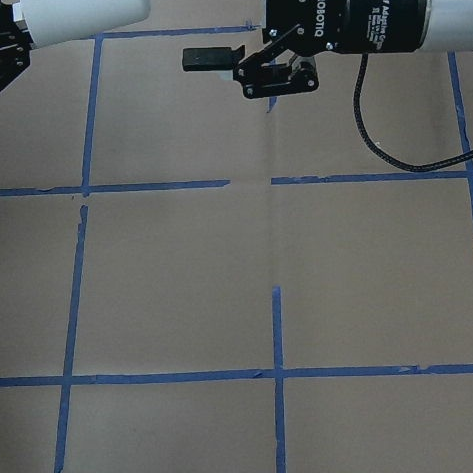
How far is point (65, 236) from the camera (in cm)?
86.8
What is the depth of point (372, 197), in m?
0.868
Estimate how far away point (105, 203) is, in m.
0.885
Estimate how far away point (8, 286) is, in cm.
84.3
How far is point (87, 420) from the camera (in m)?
0.774
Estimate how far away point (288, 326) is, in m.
0.803
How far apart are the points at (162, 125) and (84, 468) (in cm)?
42.7
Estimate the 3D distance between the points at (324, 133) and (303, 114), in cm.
3.9
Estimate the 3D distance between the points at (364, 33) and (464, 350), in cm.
44.6
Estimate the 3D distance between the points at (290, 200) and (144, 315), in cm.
22.5
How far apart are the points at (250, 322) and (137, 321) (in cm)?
13.3
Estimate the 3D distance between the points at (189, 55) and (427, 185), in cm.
43.5
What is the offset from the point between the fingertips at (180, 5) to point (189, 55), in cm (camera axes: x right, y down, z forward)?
0.3, 3.0, 3.1
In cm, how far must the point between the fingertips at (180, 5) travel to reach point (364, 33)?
13.4
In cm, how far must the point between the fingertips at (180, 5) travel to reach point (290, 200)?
40.5
